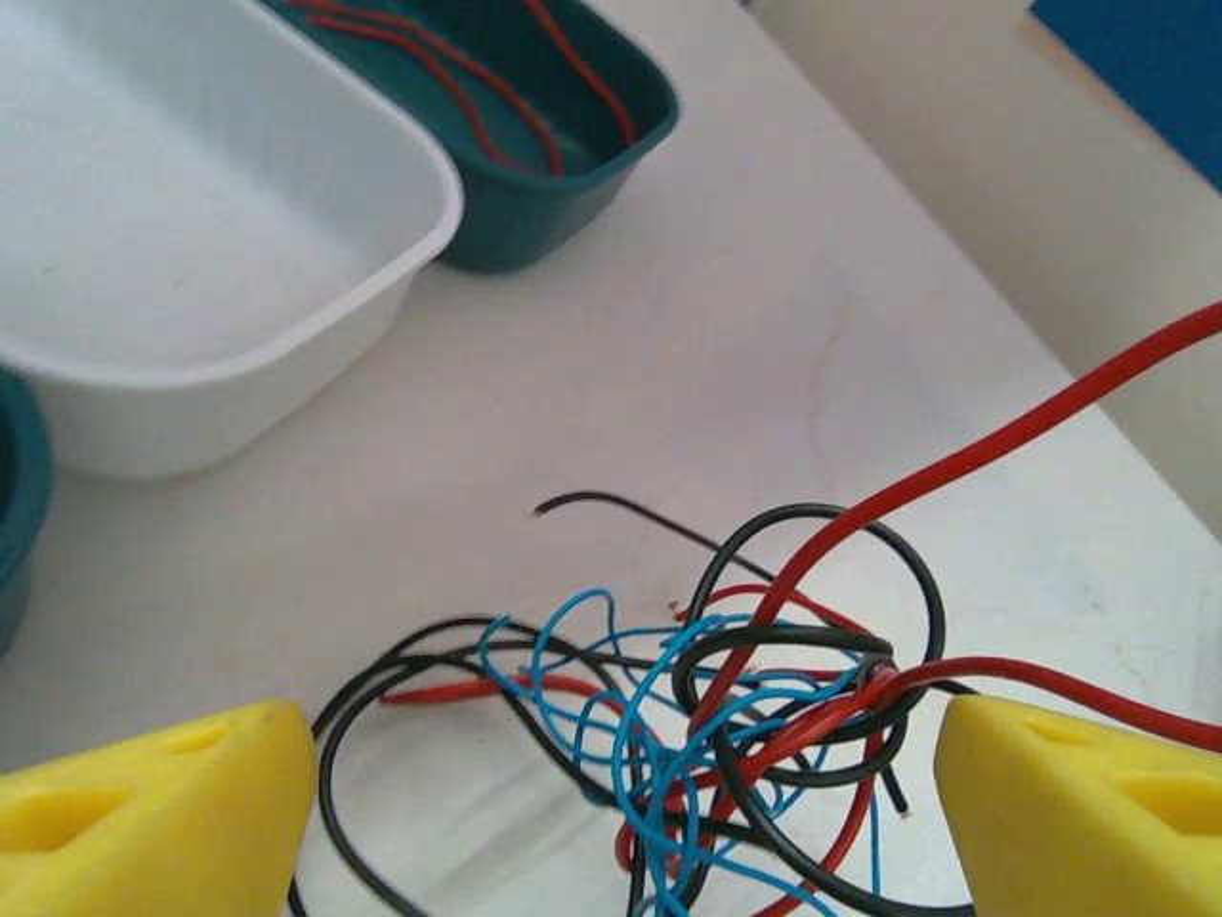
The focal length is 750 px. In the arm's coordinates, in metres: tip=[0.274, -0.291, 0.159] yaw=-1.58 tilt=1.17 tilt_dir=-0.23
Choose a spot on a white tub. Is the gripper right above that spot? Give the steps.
White tub: at (247, 390)
Where the gripper would land: (387, 894)
Error right in the image ≈ -0.067 m
Error up in the image ≈ 0.105 m
Image right, in the arm's axes = (cos(yaw), sin(yaw)) = (cos(-1.58), sin(-1.58)) = (-0.009, -1.000)
Image up, in the arm's axes = (-sin(yaw), cos(yaw)) = (1.000, -0.009)
Move = error right × image right + error up × image up = -0.067 × (-0.009, -1.000) + 0.105 × (1.000, -0.009) = (0.106, 0.066) m
New position = tip + move = (0.274, -0.291) + (0.106, 0.066) = (0.380, -0.225) m
Distance to move = √(0.106² + 0.066²) = 0.125 m
Lined up (within 0.02 m)? 0.125 ≥ 0.02, so no
